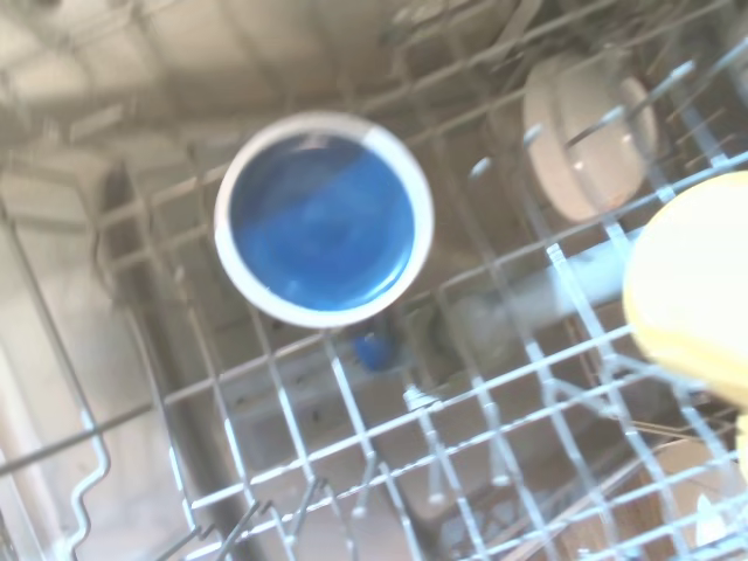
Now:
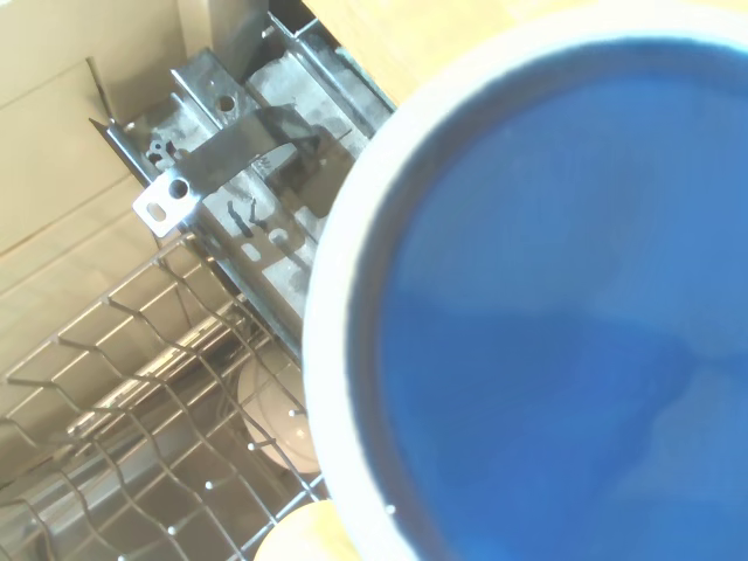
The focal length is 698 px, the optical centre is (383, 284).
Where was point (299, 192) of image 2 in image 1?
out of view
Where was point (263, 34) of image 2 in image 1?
out of view
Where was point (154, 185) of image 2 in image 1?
out of view
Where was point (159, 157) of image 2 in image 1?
out of view
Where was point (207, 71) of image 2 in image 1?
out of view
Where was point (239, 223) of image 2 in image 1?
out of view
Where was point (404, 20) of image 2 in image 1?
out of view
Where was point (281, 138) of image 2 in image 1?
out of view
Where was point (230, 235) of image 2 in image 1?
out of view
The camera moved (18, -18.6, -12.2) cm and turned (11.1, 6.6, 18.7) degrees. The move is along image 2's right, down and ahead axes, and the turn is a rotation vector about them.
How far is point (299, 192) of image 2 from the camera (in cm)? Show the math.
In image 1: out of view, so can't triangulate
Depth ≈ 33.8 cm
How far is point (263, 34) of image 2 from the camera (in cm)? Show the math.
In image 1: out of view, so can't triangulate
Depth ≈ 35.6 cm
